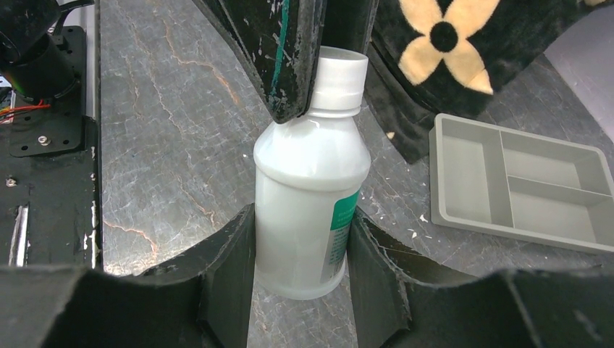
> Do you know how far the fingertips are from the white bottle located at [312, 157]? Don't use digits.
five centimetres
